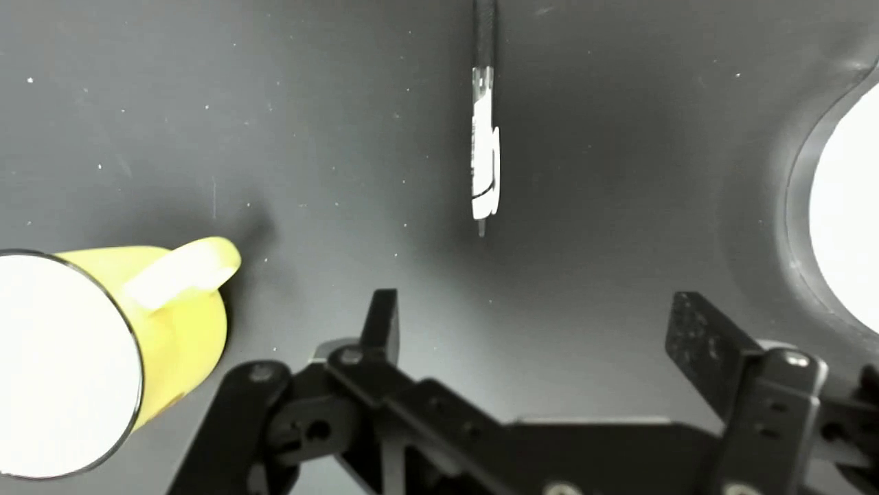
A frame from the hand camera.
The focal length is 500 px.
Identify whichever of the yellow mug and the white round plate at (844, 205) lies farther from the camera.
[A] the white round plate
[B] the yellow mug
A
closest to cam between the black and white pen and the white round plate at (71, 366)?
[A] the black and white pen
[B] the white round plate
B
